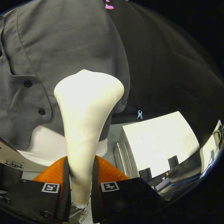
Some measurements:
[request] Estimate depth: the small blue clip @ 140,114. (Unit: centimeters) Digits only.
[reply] 131.0
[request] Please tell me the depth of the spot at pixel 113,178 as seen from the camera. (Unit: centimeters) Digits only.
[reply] 7.8
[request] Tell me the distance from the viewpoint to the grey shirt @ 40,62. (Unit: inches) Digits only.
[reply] 4.7
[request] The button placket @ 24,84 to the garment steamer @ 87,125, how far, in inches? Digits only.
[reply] 5.7
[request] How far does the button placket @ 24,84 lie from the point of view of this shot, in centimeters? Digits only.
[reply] 12.6
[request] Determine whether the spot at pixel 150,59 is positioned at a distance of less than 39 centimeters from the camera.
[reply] no
